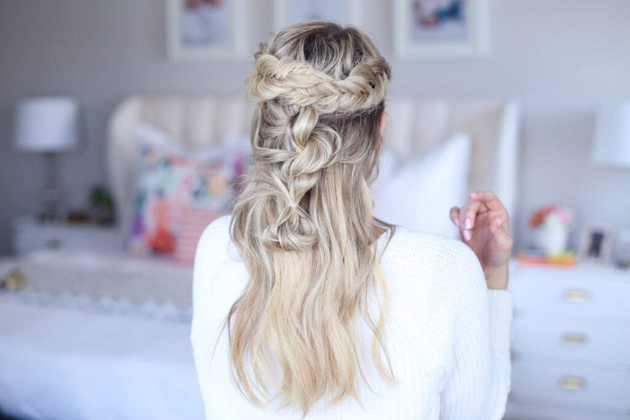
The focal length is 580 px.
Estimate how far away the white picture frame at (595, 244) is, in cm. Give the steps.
Opposite edges: (595, 225), (595, 263)
Real span ≈ 16.1 cm
Apparent span = 263 − 225 = 38 px
Depth = focal length × real span ÷ apparent span = 580 × 16.1 ÷ 38 = 245.7 cm
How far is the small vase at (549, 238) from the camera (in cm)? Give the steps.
Opposite edges: (534, 239), (568, 239)
Real span ≈ 14.5 cm
Apparent span = 568 − 534 = 34 px
Depth = focal length × real span ÷ apparent span = 580 × 14.5 ÷ 34 = 247.4 cm
